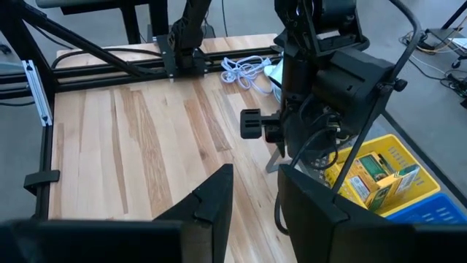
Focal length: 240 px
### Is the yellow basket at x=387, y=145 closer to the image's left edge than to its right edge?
No

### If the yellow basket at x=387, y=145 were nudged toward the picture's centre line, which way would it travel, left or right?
Left

